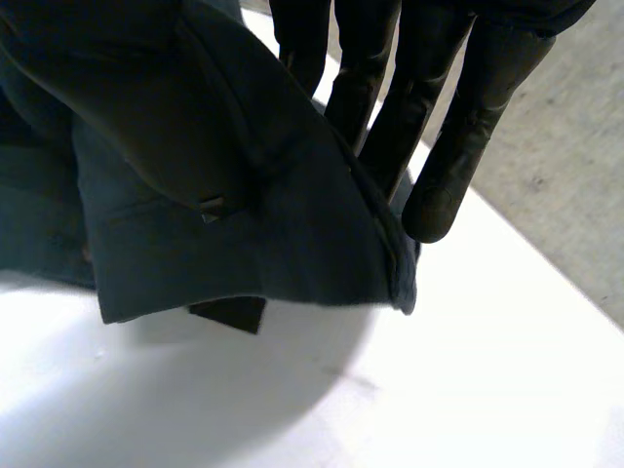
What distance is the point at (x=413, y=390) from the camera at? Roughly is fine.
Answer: About 25 centimeters from the camera.
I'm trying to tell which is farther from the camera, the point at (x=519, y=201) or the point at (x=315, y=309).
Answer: The farther one is the point at (x=519, y=201).
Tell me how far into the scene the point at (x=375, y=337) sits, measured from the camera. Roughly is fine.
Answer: Roughly 26 centimeters from the viewpoint.
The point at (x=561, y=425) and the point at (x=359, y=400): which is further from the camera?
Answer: The point at (x=561, y=425) is the more distant one.
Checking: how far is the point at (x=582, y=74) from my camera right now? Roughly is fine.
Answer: The point at (x=582, y=74) sits about 53 centimeters away.
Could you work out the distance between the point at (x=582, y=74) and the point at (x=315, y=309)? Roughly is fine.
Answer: It's about 54 centimeters.
